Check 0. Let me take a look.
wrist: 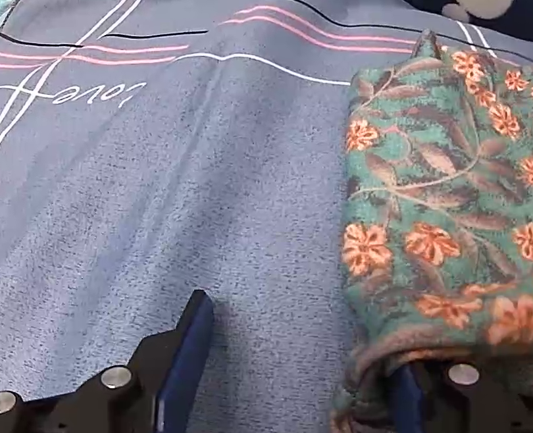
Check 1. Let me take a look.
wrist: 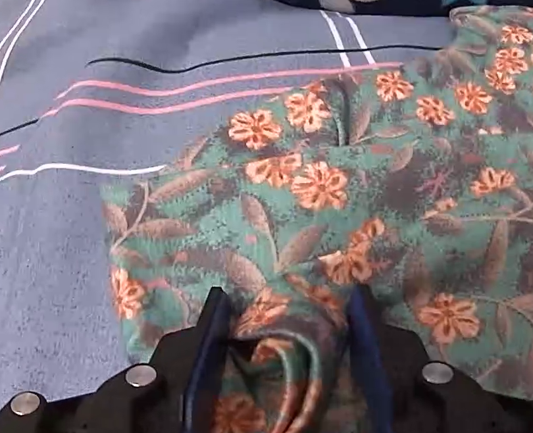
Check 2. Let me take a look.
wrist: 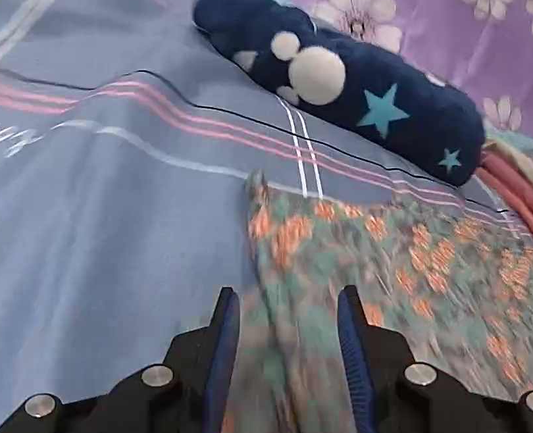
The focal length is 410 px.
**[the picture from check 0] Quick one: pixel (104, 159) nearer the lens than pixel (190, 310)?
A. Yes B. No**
B

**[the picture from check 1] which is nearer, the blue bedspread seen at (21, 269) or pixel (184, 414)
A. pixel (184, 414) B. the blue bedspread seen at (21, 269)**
A

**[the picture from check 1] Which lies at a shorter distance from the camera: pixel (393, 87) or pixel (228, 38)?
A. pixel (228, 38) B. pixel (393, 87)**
B

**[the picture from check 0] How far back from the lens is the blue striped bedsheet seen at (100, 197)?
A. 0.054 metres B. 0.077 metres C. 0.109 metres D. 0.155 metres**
D

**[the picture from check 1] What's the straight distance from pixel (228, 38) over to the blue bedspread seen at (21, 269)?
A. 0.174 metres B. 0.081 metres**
A

